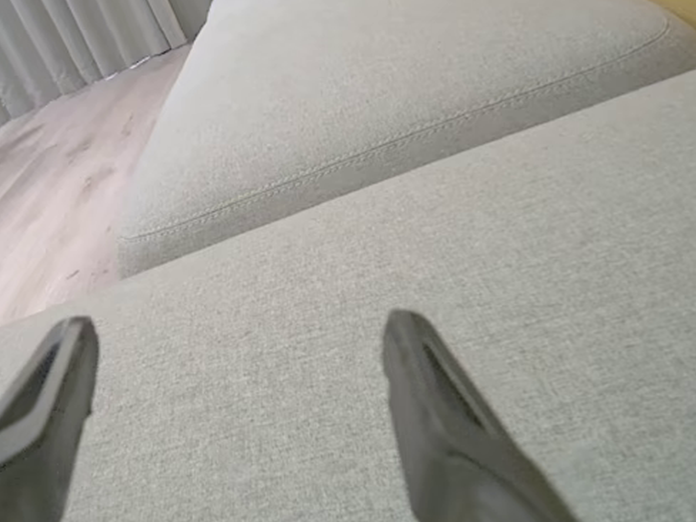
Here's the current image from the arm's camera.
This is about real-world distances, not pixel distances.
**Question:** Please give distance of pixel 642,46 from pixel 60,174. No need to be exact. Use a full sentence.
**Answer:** In the real scene, pixel 642,46 and pixel 60,174 are separated by 207 cm, point to point.

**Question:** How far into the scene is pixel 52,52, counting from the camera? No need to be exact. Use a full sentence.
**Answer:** Seen from the camera, pixel 52,52 lies at a depth of 355 cm.

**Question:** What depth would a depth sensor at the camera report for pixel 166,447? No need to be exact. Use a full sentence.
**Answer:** Looking through the camera, pixel 166,447 is about 28 cm away.

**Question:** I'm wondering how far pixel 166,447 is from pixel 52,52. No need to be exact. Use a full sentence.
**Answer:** The 3D distance between pixel 52,52 and pixel 166,447 comes to 378 cm.

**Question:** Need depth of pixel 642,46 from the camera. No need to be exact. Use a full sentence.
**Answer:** The camera is separated from pixel 642,46 by 62 cm.

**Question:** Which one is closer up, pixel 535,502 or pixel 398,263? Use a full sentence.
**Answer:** When pixel 535,502 and pixel 398,263 are compared by distance to the camera, the closer is pixel 535,502.

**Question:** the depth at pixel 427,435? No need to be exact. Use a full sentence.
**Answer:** From where the picture was taken, pixel 427,435 is about 9 cm away.

